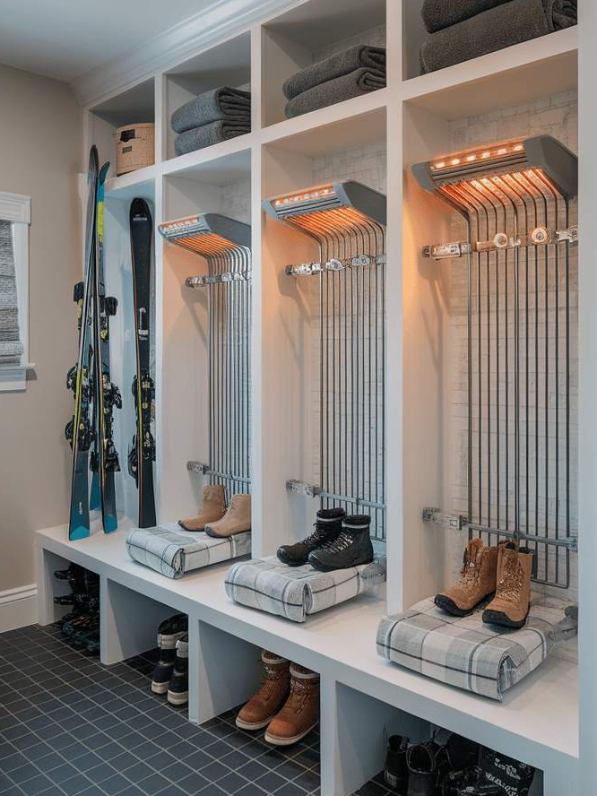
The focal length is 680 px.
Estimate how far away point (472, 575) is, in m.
2.164
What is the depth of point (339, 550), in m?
2.527
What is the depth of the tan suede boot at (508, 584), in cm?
202.1
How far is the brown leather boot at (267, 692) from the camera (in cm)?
250.8
